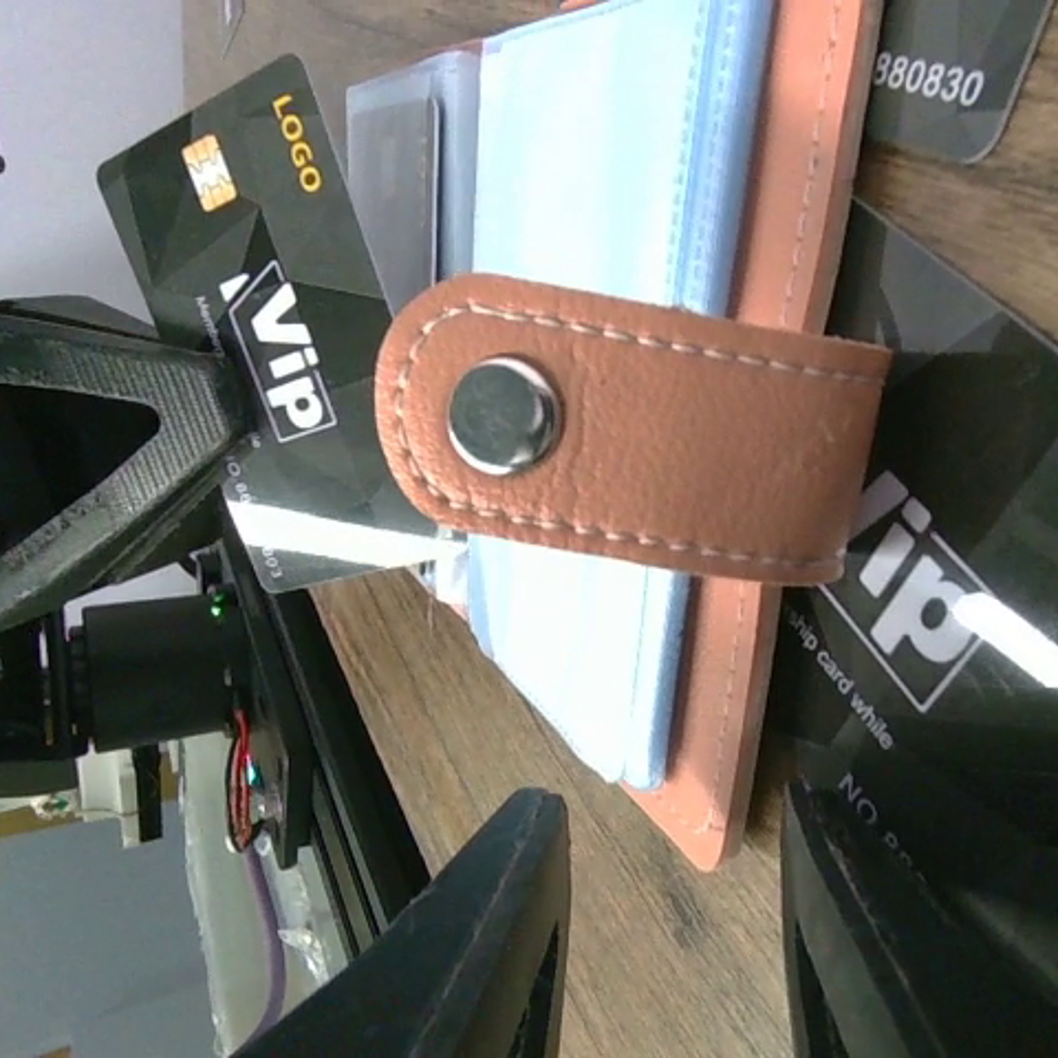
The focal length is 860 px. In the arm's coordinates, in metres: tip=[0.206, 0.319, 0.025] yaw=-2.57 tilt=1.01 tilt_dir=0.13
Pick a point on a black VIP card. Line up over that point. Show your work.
Black VIP card: pixel (228, 203)
Spot straight below the gripper: (751, 817)
Error right in the image ≈ -0.090 m
Error up in the image ≈ 0.086 m
Image right, in the arm's axes = (cos(yaw), sin(yaw)) = (cos(-2.57), sin(-2.57)) = (-0.841, -0.541)
Image up, in the arm's axes = (-sin(yaw), cos(yaw)) = (0.541, -0.841)
Move = error right * image right + error up * image up = -0.090 * (-0.841, -0.541) + 0.086 * (0.541, -0.841) = (0.122, -0.024) m
New position = tip + move = (0.206, 0.319) + (0.122, -0.024) = (0.328, 0.295) m
Length of the move = sqrt(0.122^2 + (-0.024)^2) = 0.124 m
Lined up before the move (within 0.02 m)? 0.124 >= 0.02, so no
